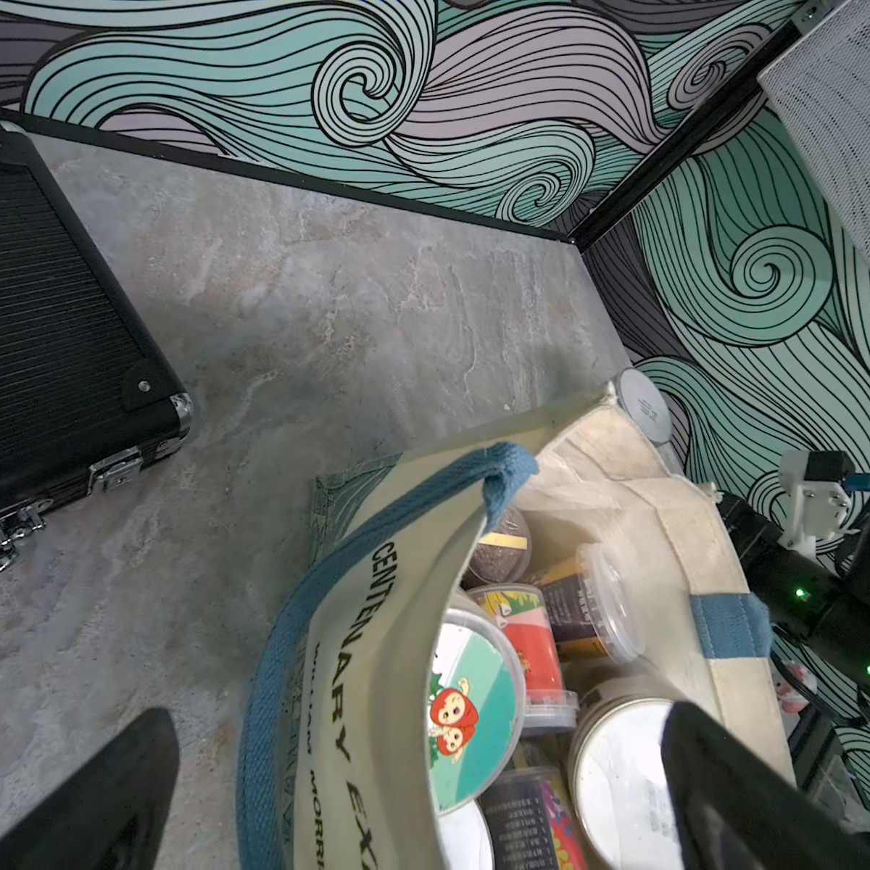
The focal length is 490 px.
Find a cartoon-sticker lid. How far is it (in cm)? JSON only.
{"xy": [473, 672], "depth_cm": 20.2}
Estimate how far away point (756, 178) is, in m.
0.650
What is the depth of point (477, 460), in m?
0.171
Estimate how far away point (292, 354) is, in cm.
42.6
